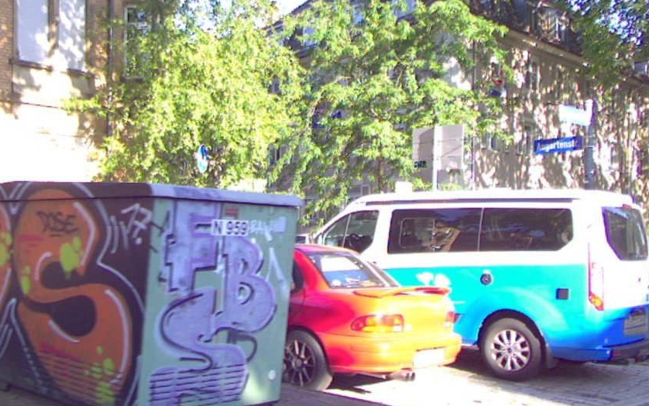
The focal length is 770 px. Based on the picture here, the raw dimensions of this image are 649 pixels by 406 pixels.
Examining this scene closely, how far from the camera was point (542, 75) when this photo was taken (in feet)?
127

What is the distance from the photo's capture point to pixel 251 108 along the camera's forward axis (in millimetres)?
16187

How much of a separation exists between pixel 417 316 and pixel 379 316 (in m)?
0.43

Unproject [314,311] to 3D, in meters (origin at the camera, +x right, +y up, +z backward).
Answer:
(-0.12, -0.99, -7.35)

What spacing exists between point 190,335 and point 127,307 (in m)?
0.45

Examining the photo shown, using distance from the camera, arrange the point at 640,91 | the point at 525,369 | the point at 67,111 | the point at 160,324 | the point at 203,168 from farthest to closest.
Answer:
the point at 640,91
the point at 67,111
the point at 203,168
the point at 525,369
the point at 160,324

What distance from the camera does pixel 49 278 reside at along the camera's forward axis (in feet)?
17.2

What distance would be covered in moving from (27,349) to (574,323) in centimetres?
574

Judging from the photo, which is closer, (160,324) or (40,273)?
(160,324)

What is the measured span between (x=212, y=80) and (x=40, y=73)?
178 inches

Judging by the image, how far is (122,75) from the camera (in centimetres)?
2009

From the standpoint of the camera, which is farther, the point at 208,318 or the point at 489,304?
the point at 489,304

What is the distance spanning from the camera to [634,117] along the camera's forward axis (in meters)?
47.2

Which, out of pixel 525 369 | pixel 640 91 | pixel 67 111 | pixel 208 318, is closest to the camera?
pixel 208 318

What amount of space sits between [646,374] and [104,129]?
46.4 feet

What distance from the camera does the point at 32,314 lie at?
5429 millimetres

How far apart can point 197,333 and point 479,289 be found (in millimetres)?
4988

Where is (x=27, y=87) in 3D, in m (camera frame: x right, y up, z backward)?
(-7.15, 2.73, -17.75)

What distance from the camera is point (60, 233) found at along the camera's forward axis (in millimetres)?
5240

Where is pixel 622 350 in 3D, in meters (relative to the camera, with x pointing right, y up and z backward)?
(3.06, -1.50, -8.72)

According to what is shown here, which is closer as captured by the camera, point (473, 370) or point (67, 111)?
point (473, 370)

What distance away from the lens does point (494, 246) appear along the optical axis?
9.15 m

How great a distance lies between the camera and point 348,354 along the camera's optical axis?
712cm
